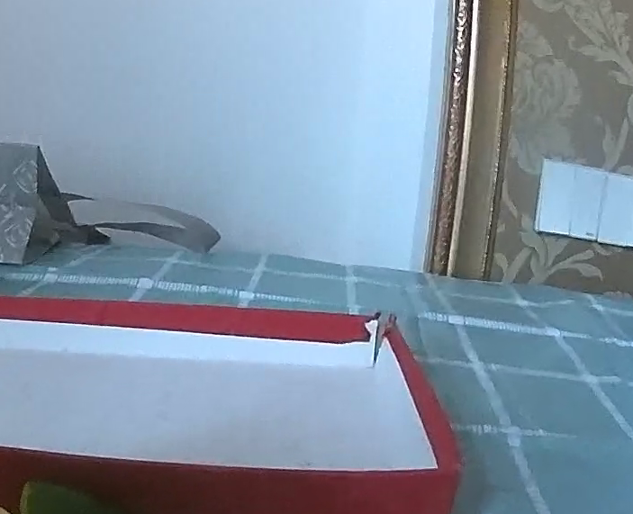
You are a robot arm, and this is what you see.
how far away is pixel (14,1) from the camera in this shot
~0.838 meters
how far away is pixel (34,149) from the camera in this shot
~0.581 meters
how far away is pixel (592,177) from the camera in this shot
~0.798 meters
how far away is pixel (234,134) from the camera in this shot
~0.879 meters
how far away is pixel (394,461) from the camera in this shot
~0.313 meters
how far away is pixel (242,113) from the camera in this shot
~0.873 meters
